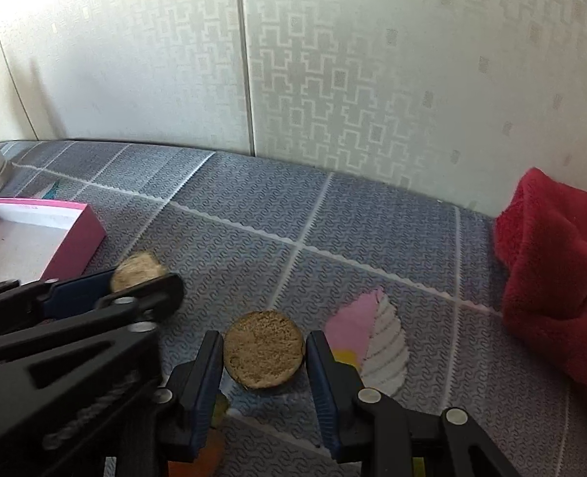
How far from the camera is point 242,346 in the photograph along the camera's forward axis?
106 mm

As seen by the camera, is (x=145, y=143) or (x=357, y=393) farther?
(x=145, y=143)

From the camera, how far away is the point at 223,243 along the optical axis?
0.599 feet

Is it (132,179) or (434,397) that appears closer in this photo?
(434,397)

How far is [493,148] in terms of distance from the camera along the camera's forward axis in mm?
177

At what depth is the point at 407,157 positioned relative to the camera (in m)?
0.212

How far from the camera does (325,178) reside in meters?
0.226

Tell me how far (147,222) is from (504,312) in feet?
0.780

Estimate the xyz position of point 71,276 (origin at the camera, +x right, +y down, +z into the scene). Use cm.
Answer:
(-14.0, 2.2, 15.0)

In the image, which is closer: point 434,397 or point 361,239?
point 434,397

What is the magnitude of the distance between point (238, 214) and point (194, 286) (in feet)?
0.203

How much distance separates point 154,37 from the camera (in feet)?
0.622

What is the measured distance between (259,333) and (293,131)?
6.78 inches

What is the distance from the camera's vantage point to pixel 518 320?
0.130 m

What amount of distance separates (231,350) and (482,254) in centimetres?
17.8

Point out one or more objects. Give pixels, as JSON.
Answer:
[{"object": "wall", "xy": [41, 15]}]

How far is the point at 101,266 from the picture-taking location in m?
0.167

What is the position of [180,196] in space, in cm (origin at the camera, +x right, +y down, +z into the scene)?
(-8.3, -3.2, 21.0)
